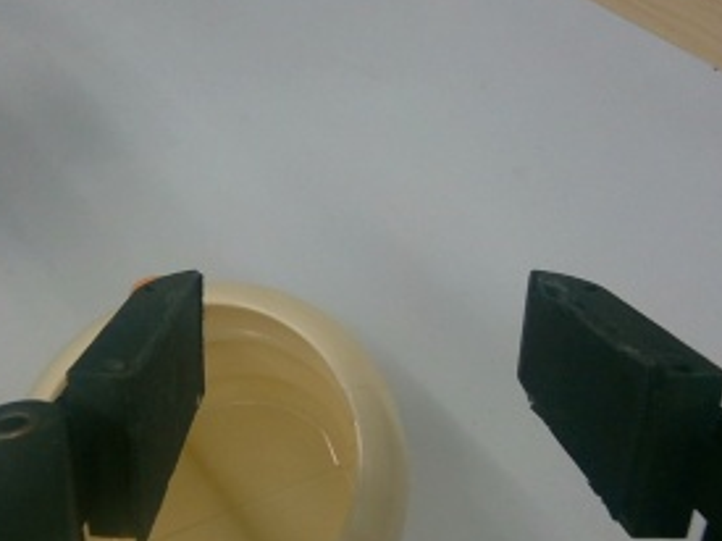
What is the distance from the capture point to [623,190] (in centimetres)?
30.0

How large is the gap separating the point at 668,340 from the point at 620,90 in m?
0.298

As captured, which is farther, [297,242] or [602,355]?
[297,242]

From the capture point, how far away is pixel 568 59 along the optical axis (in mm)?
349

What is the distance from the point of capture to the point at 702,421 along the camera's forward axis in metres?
0.072

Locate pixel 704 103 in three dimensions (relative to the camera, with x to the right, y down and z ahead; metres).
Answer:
(0.188, -0.092, 0.332)

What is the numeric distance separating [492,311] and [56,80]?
0.287 metres

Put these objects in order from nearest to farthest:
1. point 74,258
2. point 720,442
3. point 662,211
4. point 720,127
point 720,442
point 74,258
point 662,211
point 720,127

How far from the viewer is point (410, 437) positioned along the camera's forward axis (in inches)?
9.17

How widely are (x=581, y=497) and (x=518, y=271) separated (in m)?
0.100

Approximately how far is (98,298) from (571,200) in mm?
236

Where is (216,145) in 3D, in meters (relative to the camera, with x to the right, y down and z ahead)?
(-0.080, -0.069, 0.309)

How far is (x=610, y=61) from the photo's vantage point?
13.71 inches

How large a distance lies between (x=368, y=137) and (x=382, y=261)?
7.9cm

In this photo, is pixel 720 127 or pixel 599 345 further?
pixel 720 127

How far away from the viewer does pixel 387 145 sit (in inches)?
12.26

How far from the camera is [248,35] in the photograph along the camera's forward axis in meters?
0.356

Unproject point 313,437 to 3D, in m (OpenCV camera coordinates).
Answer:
(-0.020, 0.068, 0.230)

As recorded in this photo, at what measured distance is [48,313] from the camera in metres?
0.253

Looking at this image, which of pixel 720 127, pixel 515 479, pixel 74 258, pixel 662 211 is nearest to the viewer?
pixel 515 479

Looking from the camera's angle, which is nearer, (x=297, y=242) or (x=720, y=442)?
(x=720, y=442)

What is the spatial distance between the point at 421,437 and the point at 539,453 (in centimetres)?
4.6

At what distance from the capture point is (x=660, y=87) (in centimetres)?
33.8
